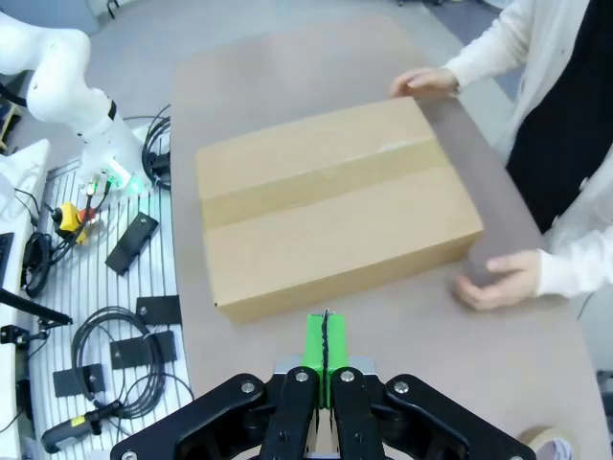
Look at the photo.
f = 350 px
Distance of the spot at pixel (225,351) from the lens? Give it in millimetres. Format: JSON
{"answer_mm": 470}
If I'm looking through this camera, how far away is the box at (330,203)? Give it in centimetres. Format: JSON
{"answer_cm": 43.4}
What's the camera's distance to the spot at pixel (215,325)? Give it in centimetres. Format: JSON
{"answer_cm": 48.7}
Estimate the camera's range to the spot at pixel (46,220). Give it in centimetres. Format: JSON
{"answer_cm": 78.1}
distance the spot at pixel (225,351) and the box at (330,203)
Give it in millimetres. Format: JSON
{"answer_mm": 254}
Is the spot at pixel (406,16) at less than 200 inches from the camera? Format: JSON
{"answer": true}
